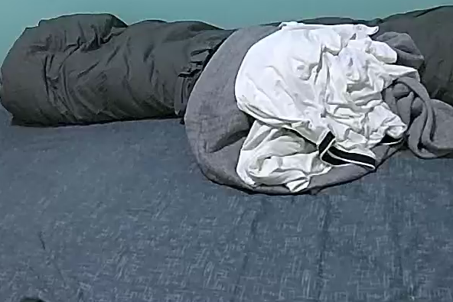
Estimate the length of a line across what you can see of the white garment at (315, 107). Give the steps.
Physical size ≈ 30.6 cm
Edges: (238, 105), (392, 110)
Apparent size = √((392 - 238)² + (110 - 105)²) = 154 px
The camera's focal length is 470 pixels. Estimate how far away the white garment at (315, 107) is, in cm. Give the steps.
Depth = focal length × physical size / apparent size = 470 × 30.6 / 154 = 93.4 cm
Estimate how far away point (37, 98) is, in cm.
113.9
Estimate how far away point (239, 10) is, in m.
1.36
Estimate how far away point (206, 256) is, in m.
0.68
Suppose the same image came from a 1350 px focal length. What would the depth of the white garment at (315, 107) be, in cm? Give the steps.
Depth = focal length × physical size / apparent size = 1350 × 30.6 / 154 = 268.2 cm
